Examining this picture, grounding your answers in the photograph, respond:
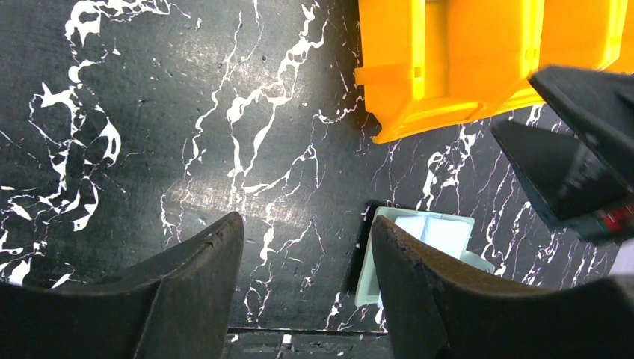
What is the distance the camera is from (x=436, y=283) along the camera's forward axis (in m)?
0.075

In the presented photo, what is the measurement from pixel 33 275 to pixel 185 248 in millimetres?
192

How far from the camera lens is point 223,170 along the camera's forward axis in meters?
0.254

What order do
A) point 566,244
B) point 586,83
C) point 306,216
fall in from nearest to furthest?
1. point 586,83
2. point 306,216
3. point 566,244

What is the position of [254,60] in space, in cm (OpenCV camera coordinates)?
(-4.3, -9.2, 24.5)

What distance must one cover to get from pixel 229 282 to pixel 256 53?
181 mm

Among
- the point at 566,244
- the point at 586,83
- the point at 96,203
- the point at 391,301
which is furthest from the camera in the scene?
the point at 566,244

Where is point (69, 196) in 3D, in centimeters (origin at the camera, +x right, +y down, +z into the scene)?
(-16.2, 0.9, 21.4)

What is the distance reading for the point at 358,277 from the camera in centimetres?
33.9

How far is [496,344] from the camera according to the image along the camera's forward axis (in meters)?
0.055

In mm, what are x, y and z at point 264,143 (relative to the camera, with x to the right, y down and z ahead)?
(-38, -32, 263)

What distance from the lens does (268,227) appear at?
0.282 meters

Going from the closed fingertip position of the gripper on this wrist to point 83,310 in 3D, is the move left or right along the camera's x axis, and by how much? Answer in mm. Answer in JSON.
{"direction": "left", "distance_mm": 31}

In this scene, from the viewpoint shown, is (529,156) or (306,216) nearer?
(529,156)

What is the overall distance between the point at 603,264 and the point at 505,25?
0.573 metres

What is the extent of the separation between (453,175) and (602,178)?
158mm

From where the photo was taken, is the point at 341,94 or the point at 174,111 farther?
the point at 341,94

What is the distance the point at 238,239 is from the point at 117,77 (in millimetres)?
149

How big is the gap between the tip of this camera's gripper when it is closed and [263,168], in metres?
0.127

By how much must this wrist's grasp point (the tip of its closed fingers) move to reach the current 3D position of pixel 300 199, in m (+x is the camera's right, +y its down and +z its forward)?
(-0.007, -0.003, 0.139)

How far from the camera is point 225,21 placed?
0.755ft

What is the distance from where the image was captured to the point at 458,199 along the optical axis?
0.378 metres

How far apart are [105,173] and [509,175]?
0.435 metres

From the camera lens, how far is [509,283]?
0.242 feet

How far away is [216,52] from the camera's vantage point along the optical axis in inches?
9.15

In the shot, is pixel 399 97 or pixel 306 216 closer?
pixel 399 97

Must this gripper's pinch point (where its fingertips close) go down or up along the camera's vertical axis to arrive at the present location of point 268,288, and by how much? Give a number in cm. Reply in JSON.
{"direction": "down", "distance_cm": 7.9}
